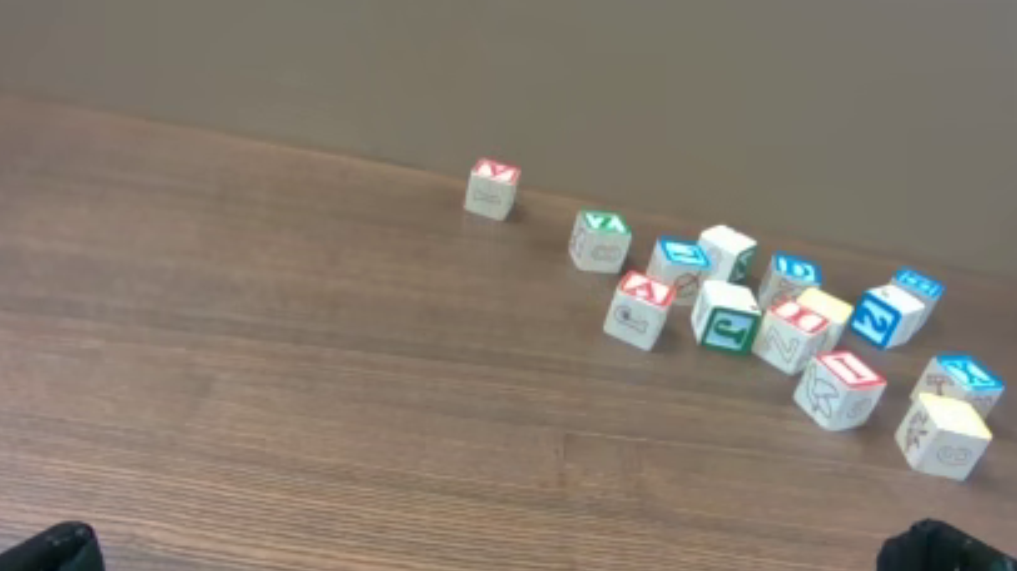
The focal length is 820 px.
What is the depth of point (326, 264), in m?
0.472
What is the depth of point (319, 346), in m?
0.404
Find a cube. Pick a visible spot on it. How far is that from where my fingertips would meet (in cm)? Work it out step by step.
Where the fingertips would meet: at (502, 565), depth ≈ 9.5 cm
Cube: at (842, 386), depth ≈ 42.7 cm
Forward = object depth − fingertip depth = 42.7 − 9.5 = 33.2 cm
Right of the fingertips ≈ 17.5 cm
Down from the fingertips ≈ 2.4 cm
Total distance = √(forward² + right² + down²) = √(33.2² + 17.5² + 2.4²) = 37.6 cm
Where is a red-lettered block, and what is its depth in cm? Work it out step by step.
Pixel: (642, 299)
Edges: (624, 341), (652, 279)
Apparent size = √((652 − 624)² + (341 − 279)²) = 68 px
Real size ≈ 3.9 cm
Depth = focal length × real size / apparent size = 820 × 3.9 / 68 = 47.0 cm
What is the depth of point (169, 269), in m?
0.434
